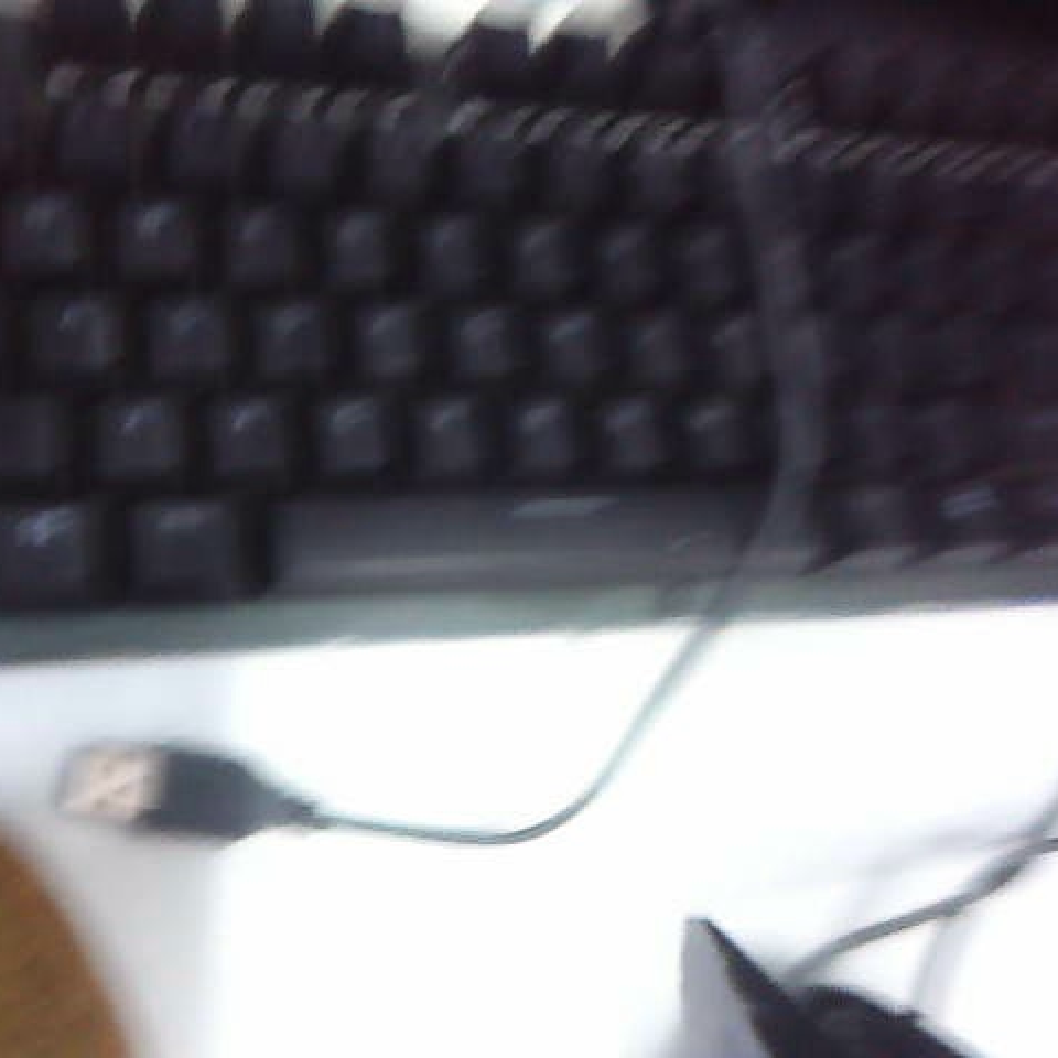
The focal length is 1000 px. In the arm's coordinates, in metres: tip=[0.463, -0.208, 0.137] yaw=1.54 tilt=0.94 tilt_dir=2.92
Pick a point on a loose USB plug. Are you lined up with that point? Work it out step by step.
Loose USB plug: at (157, 790)
Where the gripper would land if lowered straight down: (192, 945)
Error right in the image: about -0.010 m
Error up in the image: about 0.026 m
Image right, in the arm's axes = (cos(yaw), sin(yaw)) = (cos(1.54), sin(1.54)) = (0.031, 1.000)
Image up, in the arm's axes = (-sin(yaw), cos(yaw)) = (-1.000, 0.031)
Move = error right * image right + error up * image up = -0.010 * (0.031, 1.000) + 0.026 * (-1.000, 0.031) = (-0.026, -0.009) m
New position = tip + move = (0.463, -0.208) + (-0.026, -0.009) = (0.437, -0.217) m
Distance to move = sqrt((-0.026)^2 + (-0.009)^2) = 0.028 m
Lined up (within 0.02 m)? 0.028 >= 0.02, so no
